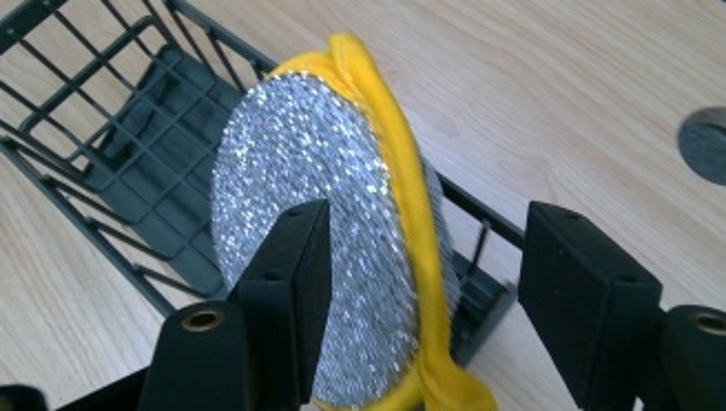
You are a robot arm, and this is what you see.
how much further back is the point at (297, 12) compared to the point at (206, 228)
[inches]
roughly 2.8 inches
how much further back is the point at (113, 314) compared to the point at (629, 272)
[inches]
roughly 7.5 inches
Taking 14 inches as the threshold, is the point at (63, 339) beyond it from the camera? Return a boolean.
false
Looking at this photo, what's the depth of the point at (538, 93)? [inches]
roughly 11.0 inches
